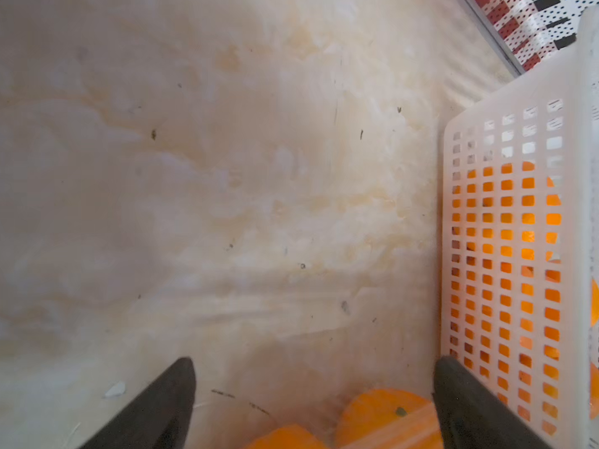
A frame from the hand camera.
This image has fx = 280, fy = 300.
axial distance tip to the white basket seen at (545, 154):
0.110 m
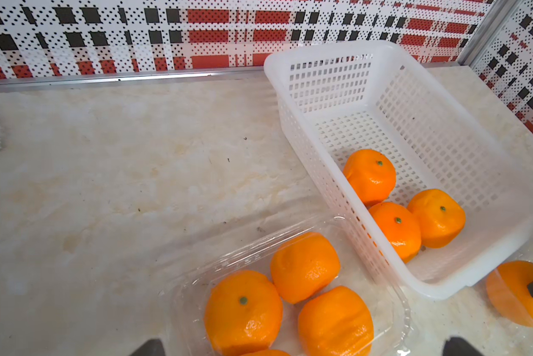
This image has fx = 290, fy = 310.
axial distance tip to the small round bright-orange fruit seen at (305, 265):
0.160 m
